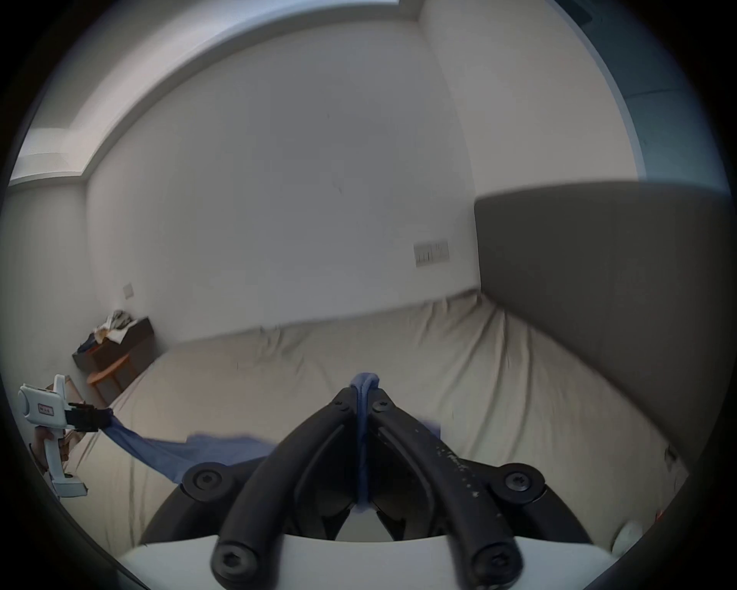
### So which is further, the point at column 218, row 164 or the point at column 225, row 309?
point at column 225, row 309

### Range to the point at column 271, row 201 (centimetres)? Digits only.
93.5

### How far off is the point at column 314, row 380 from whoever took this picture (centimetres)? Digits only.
65.2

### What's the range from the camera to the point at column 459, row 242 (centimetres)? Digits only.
100.9

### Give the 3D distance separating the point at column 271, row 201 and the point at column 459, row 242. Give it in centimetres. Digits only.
94.9

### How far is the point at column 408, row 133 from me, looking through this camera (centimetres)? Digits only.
84.8

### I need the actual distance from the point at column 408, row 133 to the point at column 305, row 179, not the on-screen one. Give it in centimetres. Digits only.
54.3

